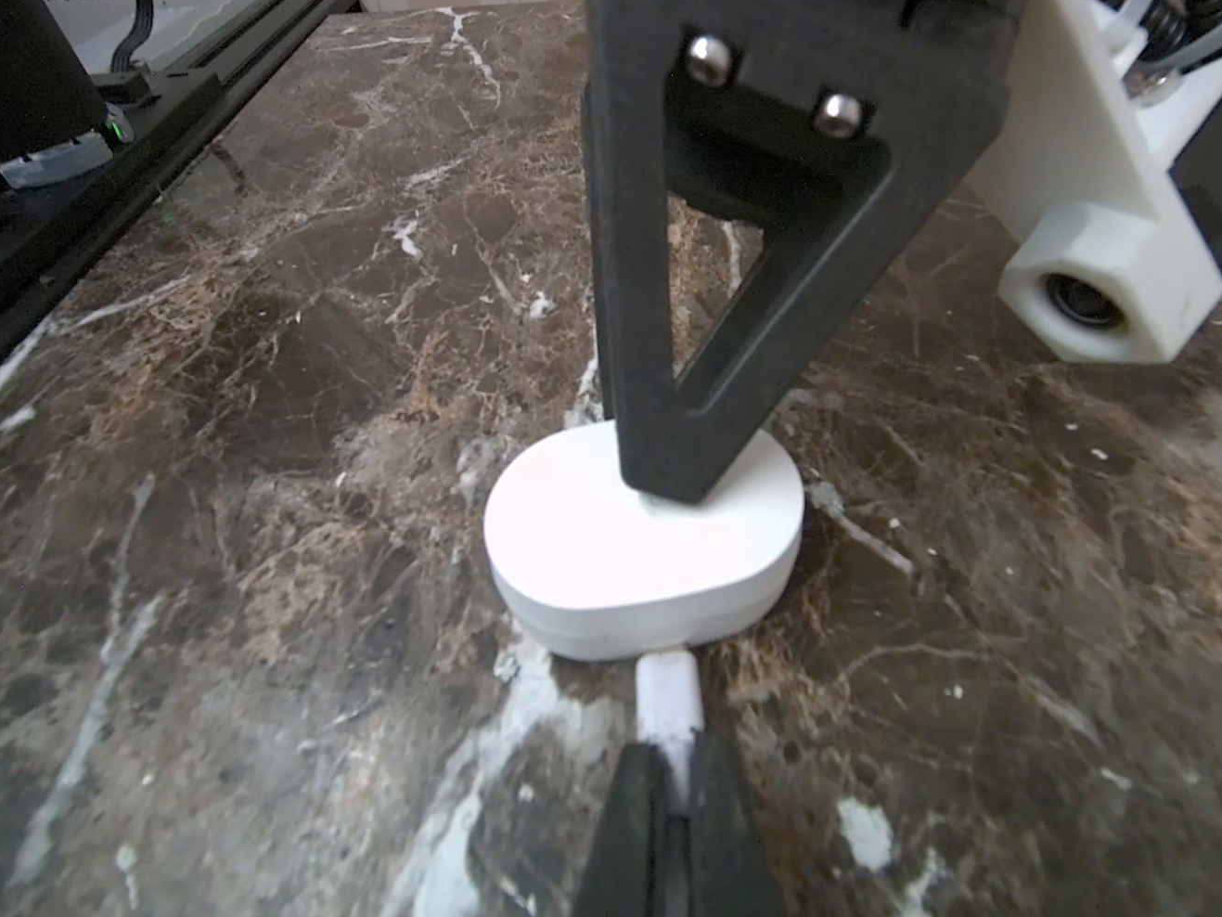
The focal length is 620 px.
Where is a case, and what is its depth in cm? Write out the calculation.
Pixel: (640, 538)
Opposite edges: (483, 541), (800, 541)
Size in pixels = 800 - 483 = 317 px
True size ≈ 5.6 cm
Depth = focal length * true size / size in pixels = 620 * 5.6 / 317 = 11.0 cm
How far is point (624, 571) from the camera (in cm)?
10.5
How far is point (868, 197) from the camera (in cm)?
9.8
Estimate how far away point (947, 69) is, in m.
0.09
